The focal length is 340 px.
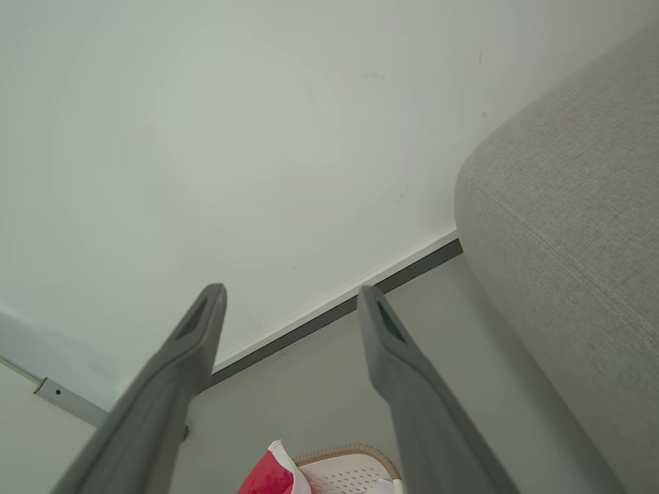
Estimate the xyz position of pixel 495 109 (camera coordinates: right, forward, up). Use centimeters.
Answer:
(30.2, 65.5, 25.0)

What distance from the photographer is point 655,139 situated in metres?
0.257

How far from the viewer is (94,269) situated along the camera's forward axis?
757mm

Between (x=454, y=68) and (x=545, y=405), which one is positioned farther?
(x=454, y=68)

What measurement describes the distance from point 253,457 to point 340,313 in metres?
0.399

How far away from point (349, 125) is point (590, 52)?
42.7 cm

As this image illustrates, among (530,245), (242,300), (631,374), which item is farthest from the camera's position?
(242,300)

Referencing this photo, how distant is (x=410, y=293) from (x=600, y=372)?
58.0 cm

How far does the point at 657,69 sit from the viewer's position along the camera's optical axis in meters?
0.302

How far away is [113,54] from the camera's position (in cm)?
54.9

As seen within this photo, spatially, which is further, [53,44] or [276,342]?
[276,342]

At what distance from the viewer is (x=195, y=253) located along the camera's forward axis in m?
0.758

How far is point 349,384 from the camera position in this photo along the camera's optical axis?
713 mm

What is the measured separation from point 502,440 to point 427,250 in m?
0.411

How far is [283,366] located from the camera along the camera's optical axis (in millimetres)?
878

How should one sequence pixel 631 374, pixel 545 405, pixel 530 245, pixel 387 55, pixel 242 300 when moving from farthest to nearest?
pixel 242 300 → pixel 387 55 → pixel 545 405 → pixel 530 245 → pixel 631 374

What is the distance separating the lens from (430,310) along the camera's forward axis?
739 millimetres

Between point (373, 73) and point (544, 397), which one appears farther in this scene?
point (373, 73)

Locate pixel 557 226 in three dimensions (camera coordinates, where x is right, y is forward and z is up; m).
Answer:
(0.182, 0.286, 0.016)

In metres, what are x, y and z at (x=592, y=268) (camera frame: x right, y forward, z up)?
(0.184, 0.248, -0.015)

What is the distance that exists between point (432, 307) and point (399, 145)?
1.125 ft

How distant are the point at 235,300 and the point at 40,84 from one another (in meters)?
0.583

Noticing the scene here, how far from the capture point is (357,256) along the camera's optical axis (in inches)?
31.39
